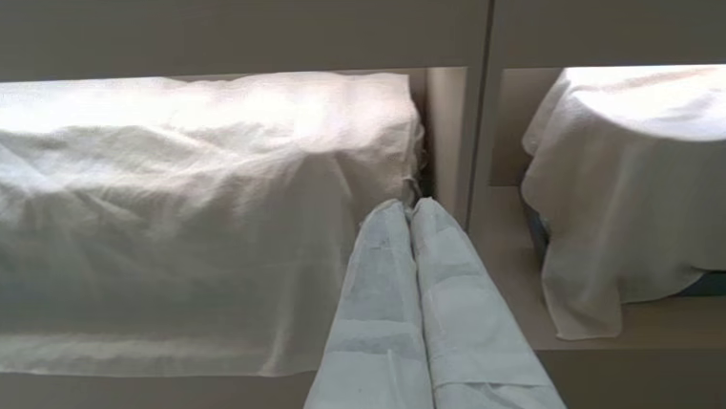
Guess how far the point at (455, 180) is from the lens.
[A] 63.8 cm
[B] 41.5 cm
A
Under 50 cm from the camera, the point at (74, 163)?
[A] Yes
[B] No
B
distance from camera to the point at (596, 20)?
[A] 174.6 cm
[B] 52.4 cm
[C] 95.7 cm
B
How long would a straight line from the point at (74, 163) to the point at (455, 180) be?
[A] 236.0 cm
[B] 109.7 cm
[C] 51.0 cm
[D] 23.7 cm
C
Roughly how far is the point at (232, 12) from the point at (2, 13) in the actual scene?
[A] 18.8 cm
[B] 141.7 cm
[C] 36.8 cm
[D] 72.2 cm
A
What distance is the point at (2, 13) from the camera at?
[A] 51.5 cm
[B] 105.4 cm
A
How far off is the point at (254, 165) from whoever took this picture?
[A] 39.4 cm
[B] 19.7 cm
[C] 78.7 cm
C
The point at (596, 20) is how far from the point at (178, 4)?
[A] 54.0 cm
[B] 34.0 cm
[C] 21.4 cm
B
